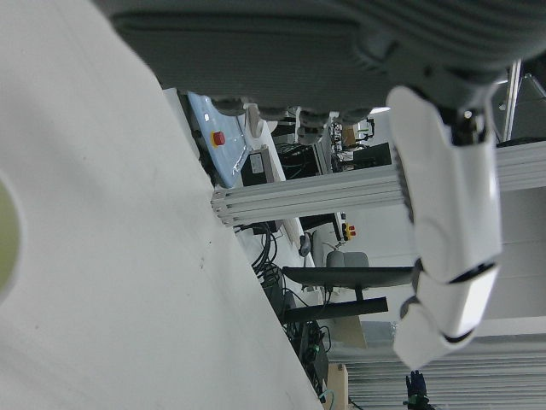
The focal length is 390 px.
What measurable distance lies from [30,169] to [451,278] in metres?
0.349

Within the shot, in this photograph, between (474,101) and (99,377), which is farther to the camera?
(99,377)

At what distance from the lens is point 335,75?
3.42 inches

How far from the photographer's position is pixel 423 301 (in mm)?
124

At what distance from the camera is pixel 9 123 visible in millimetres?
323

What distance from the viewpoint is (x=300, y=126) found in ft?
0.792

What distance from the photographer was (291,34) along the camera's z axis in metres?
0.076

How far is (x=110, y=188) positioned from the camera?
0.430m

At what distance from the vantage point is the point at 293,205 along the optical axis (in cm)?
66.0

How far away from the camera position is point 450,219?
9.8cm

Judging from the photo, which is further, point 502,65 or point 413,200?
point 413,200

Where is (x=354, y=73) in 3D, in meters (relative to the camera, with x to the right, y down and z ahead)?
(0.017, -0.029, 0.085)

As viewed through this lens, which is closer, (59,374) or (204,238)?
(59,374)

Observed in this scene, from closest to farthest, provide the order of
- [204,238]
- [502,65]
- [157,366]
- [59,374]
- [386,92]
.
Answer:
[502,65] < [386,92] < [59,374] < [157,366] < [204,238]

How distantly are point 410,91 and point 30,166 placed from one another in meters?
0.351

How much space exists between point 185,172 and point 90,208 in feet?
0.687

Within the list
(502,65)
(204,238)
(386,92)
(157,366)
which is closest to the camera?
(502,65)

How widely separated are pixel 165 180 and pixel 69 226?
17.9 centimetres

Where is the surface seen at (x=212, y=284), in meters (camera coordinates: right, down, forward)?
(-0.095, 0.123, 0.607)

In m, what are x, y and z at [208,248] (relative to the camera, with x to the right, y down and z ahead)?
(-0.103, 0.068, 0.618)

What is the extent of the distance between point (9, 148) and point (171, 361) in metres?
0.299

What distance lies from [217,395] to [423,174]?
0.570 metres

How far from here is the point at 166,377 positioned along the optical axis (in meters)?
0.468
